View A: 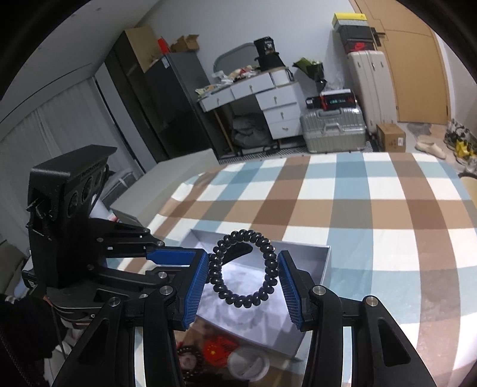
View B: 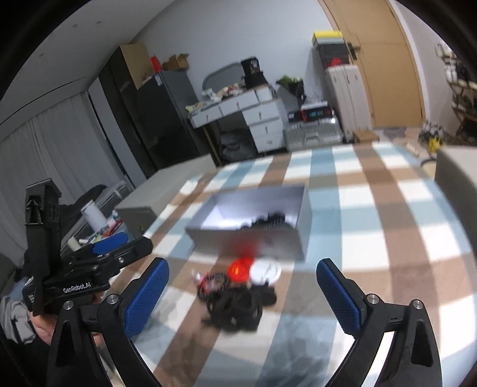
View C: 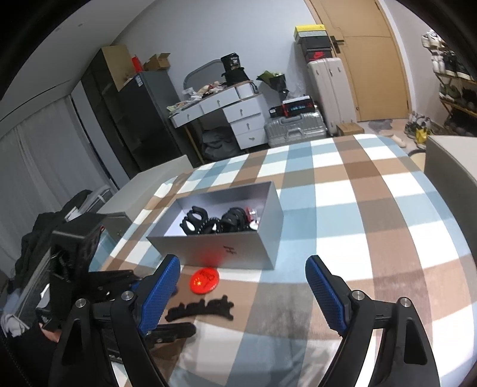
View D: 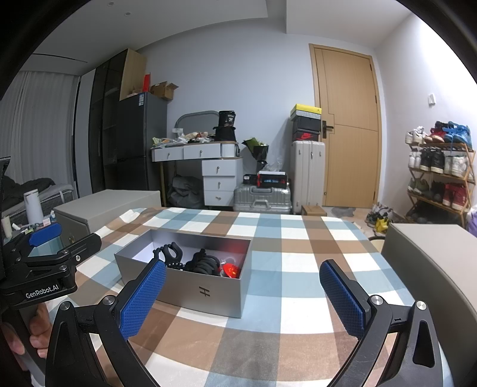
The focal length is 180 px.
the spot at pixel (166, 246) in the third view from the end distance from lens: 0.379 m
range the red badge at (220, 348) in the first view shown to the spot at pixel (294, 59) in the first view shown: 2.067 m
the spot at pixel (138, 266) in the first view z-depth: 0.326 m
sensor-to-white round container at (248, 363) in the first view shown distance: 0.132 m
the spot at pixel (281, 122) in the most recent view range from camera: 1.915 m
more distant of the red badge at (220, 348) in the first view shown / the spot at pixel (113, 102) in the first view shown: the spot at pixel (113, 102) in the first view shown
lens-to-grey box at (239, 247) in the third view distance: 0.192 m
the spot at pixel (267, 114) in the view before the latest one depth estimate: 1.621 m
